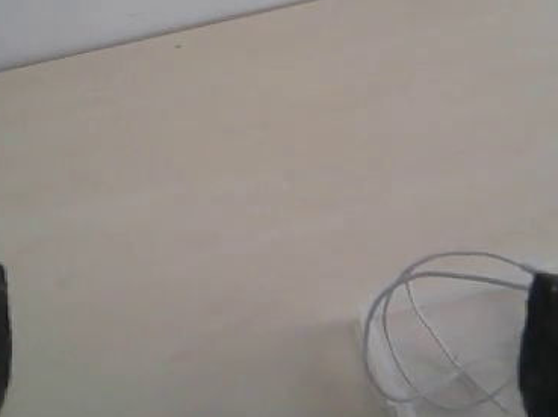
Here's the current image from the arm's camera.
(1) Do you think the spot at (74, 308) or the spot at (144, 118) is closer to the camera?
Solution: I'd say the spot at (74, 308).
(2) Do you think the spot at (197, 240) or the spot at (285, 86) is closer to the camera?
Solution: I'd say the spot at (197, 240).
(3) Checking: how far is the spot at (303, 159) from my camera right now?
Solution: The camera is 0.425 metres from the spot at (303, 159).
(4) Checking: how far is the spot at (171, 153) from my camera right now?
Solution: 0.427 metres from the camera.
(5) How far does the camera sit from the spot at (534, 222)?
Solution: 0.403 metres from the camera.
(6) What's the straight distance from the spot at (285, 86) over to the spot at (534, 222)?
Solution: My estimate is 0.165 metres.
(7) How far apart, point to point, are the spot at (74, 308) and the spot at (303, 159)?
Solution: My estimate is 0.147 metres.
